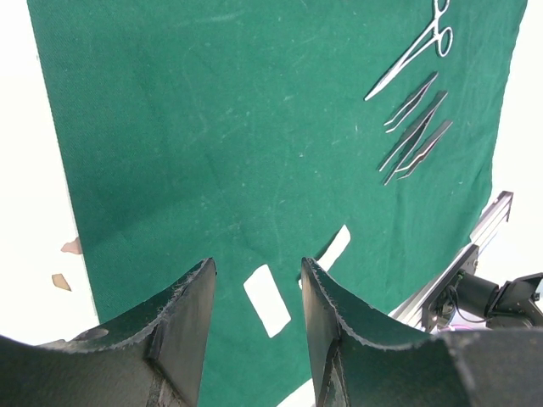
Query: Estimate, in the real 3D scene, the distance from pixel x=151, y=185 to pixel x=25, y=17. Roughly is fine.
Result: 84 millimetres
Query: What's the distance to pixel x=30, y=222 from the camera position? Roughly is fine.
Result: 144 millimetres
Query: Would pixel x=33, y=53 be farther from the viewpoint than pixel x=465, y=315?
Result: Nope
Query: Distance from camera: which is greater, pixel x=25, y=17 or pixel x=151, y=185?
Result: Pixel x=151, y=185
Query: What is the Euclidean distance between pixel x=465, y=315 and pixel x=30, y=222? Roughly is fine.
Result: 647 millimetres
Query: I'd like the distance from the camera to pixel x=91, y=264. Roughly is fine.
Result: 165 millimetres
